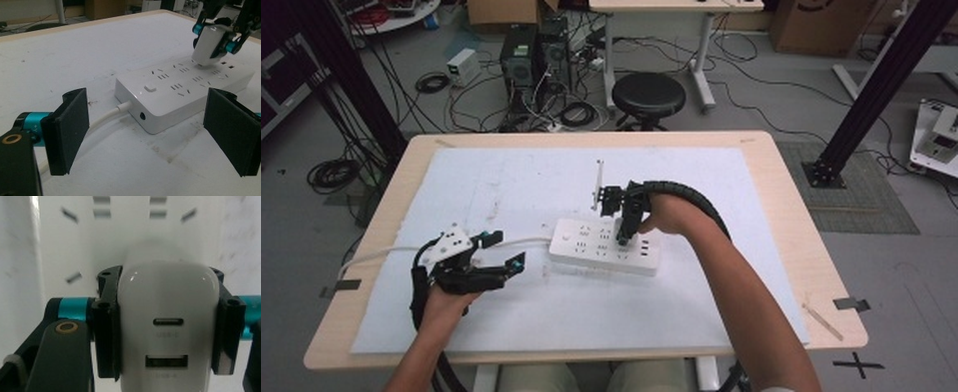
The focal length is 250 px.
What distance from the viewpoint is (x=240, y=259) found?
0.153 metres

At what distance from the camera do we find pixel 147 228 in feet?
0.385

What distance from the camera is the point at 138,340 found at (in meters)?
0.087

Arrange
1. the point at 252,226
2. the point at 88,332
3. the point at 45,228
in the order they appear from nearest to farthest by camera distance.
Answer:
the point at 88,332
the point at 45,228
the point at 252,226

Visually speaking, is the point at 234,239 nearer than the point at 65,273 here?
No

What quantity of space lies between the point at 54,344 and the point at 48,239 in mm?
66

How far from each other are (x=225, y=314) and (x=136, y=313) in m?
0.029

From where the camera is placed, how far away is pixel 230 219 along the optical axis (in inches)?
5.79

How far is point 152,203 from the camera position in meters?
0.115

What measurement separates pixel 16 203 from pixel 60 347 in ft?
0.352

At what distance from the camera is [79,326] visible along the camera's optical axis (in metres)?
0.074

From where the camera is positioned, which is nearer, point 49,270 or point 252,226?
point 49,270

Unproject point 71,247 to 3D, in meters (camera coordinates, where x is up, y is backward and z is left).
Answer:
(0.021, -0.118, 0.027)

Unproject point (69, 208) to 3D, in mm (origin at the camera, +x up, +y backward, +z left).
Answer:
(38, -114, 27)

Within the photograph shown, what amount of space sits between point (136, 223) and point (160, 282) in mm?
46

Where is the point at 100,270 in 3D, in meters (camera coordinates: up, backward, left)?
(0.011, -0.121, 0.014)

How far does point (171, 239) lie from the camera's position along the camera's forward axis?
0.391 ft

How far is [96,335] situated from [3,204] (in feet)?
0.335

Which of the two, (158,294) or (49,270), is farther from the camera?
(49,270)

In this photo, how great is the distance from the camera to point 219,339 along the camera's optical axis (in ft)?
0.274

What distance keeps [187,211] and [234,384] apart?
0.410ft

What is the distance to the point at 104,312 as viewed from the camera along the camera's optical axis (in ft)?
0.262

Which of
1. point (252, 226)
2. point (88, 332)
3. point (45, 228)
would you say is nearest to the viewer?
point (88, 332)
